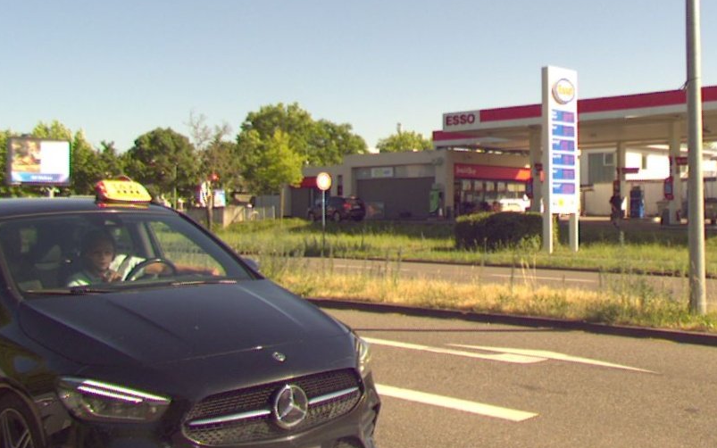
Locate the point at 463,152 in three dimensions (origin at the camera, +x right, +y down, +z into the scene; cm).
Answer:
(682, -449, 5666)

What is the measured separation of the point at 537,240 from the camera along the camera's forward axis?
31.9m

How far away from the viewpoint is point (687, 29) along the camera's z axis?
9450 millimetres

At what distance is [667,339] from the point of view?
8982 mm

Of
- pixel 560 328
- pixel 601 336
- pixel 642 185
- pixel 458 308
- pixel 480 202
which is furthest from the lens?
pixel 642 185

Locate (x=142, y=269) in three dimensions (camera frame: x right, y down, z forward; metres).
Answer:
(-1.43, 0.29, 6.19)

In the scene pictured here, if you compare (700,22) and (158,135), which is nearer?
(700,22)

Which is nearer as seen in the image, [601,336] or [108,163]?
[601,336]

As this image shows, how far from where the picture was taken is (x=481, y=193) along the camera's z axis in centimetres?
5749

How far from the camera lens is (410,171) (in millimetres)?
56913

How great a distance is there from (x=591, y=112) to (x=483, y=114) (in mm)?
6359

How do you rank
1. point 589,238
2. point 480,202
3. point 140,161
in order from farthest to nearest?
point 140,161, point 480,202, point 589,238

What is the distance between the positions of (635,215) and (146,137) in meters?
41.9

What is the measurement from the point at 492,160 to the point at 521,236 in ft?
86.3

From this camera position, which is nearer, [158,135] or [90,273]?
[90,273]

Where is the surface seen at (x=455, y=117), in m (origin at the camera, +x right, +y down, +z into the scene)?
(4.98, -5.27, 44.94)

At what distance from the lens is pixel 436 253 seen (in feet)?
110

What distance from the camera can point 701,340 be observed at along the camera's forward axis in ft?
28.5

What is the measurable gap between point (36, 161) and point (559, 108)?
3686 cm

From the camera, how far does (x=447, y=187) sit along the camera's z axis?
5438 centimetres

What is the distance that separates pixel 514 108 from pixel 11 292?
38953mm

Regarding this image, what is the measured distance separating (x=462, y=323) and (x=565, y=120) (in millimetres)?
21880

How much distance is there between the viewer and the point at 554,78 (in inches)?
1207
